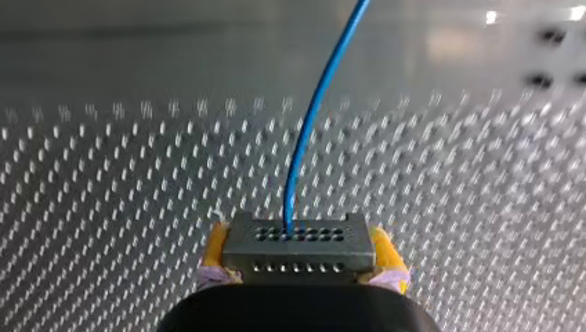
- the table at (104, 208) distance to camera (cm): 34.4
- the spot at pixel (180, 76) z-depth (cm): 27.9
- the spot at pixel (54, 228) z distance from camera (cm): 36.0
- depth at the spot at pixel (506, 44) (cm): 25.9
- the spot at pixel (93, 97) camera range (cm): 29.0
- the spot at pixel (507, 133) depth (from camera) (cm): 29.3
